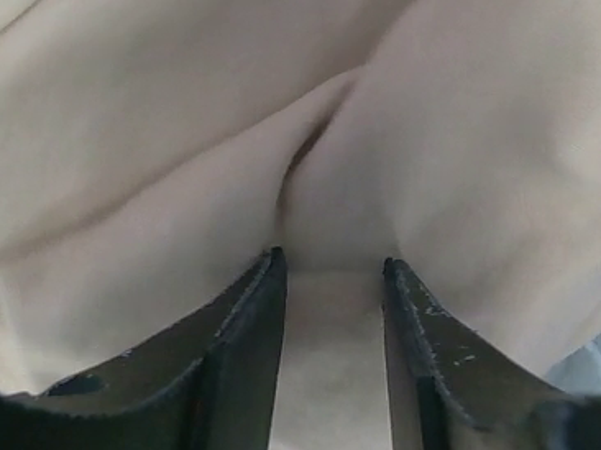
Compared with the fingertips, the tan cloth near 534,46 sits off to the side by 44 mm to the right.
The forward offset of the tan cloth near 534,46 from the gripper's fingertips along the gripper's pointing direction is 34 mm.
